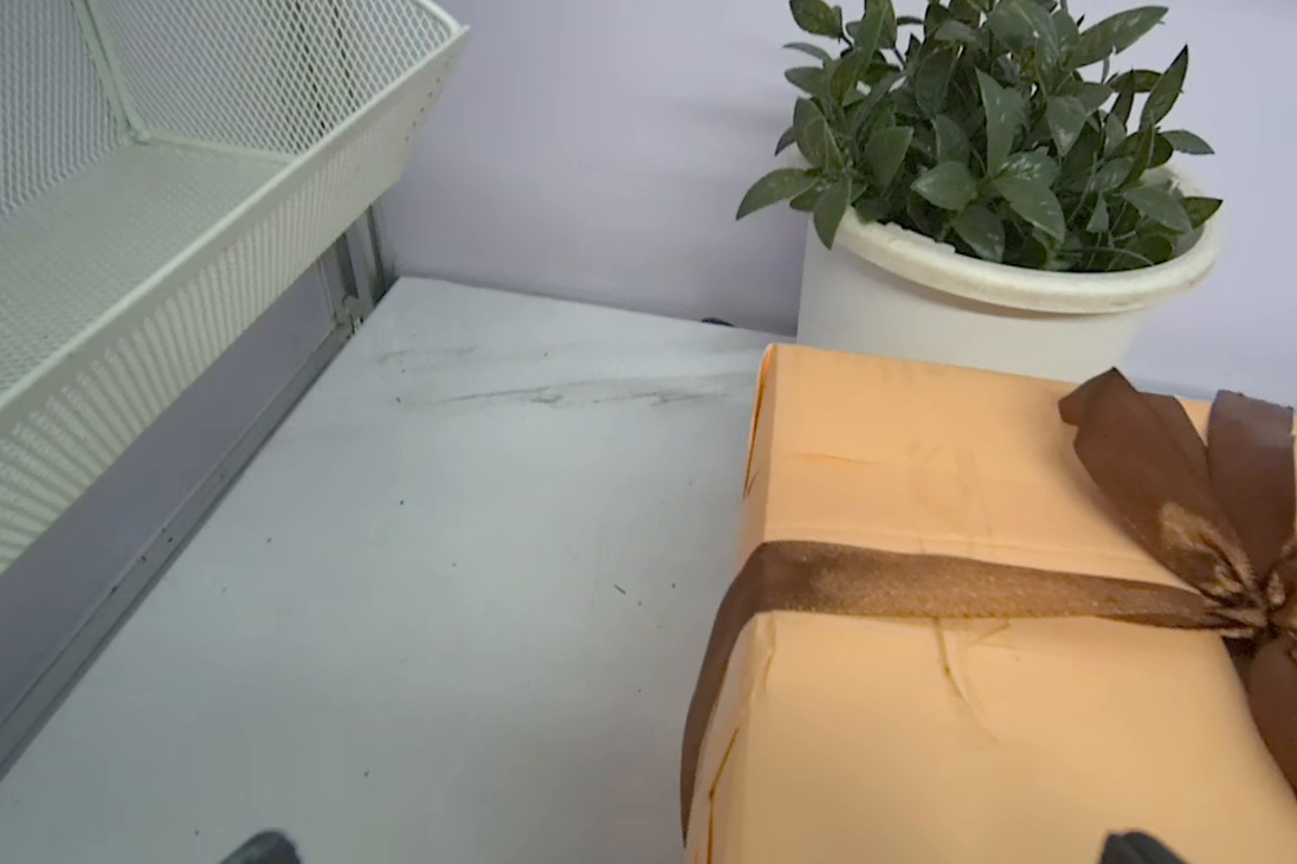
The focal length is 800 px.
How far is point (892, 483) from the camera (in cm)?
19.7
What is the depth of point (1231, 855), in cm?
13.1
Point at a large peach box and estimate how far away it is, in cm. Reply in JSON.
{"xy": [1011, 772], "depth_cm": 14.1}
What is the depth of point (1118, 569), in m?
0.177
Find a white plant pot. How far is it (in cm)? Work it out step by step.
Position in the image: (981, 316)
Opposite edges: (800, 296), (1178, 296)
Size in pixels = 1178 - 800 = 378 px
Actual size: about 13.1 cm
Depth = focal length * actual size / size in pixels = 800 * 13.1 / 378 = 27.7 cm
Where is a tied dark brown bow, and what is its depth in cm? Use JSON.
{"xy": [1277, 612], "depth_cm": 16.3}
